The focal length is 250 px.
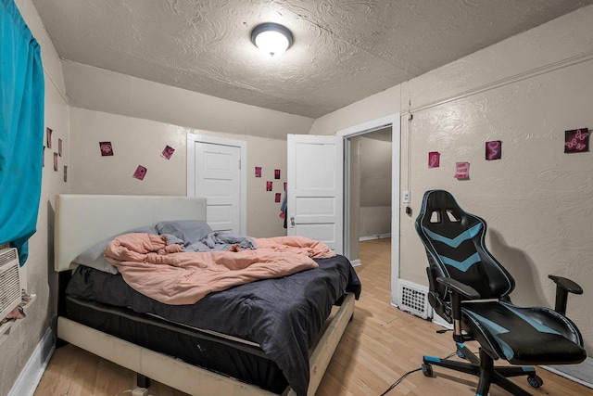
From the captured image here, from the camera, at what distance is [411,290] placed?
2.56m

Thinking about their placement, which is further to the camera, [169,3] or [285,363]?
[169,3]

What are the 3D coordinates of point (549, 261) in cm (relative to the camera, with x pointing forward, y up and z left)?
(178, -45, -182)

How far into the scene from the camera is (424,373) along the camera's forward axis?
1.65 meters

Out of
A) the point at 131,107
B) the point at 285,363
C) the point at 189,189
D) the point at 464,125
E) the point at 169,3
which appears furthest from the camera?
the point at 189,189

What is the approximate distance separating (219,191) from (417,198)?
8.49ft

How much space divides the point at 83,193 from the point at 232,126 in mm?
1901

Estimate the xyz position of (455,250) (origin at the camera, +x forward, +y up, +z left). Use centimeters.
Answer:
(187, -40, -120)

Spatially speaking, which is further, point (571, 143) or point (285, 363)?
point (571, 143)

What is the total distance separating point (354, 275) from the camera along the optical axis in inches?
92.4

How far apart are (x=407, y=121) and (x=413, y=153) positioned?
0.35 meters

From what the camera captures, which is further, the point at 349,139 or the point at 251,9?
the point at 349,139

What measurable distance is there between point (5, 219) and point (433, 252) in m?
2.46

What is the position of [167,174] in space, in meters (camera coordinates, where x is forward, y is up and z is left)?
(3.16, 0.30, 1.66)

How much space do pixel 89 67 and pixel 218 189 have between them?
186 cm

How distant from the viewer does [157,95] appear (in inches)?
111

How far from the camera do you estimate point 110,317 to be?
1687mm

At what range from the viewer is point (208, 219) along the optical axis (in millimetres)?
3510

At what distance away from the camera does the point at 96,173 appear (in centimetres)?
274

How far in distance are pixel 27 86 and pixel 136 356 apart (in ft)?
5.51

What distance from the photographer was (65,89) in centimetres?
244

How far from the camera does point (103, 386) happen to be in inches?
61.5

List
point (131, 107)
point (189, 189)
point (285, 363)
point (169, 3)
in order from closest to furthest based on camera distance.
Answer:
1. point (285, 363)
2. point (169, 3)
3. point (131, 107)
4. point (189, 189)
